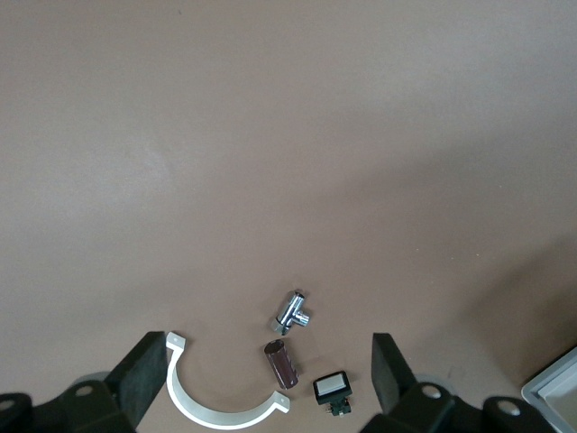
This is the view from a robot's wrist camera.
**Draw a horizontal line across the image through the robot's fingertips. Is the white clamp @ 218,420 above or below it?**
Below

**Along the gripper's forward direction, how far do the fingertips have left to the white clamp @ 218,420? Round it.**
0.31 metres

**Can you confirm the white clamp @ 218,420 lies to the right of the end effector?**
No

